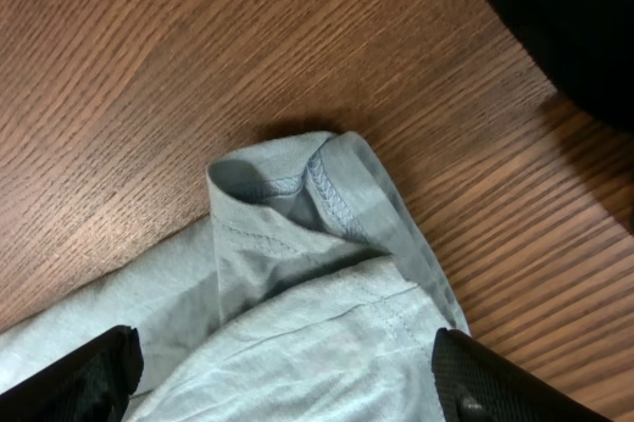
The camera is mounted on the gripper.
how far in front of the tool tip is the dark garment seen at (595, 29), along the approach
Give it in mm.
65 mm along the approach axis.

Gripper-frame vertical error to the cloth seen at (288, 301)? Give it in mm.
The up/down move of the end effector in its own frame that lines it up with the cloth seen at (288, 301) is 38 mm down.

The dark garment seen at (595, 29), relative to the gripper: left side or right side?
Should be right.

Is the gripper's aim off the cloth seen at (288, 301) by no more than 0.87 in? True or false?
false

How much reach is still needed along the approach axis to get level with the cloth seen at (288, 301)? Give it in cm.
Around 6.4 cm to go.

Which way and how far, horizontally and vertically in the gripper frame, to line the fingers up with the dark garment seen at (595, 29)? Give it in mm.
It's 98 mm to the right and 69 mm up.

